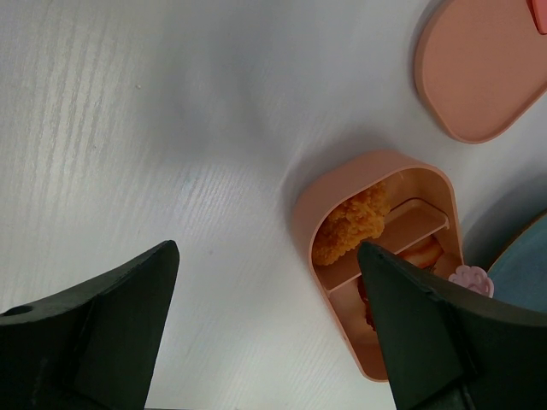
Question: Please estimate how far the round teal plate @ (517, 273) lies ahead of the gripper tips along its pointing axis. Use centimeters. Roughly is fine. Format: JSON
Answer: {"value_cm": 8}

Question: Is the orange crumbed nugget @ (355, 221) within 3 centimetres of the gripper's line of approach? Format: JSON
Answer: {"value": false}

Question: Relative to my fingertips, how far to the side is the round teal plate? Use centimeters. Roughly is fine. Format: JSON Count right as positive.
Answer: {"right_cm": 24}

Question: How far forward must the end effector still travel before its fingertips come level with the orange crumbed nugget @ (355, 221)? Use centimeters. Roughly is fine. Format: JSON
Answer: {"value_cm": 4}

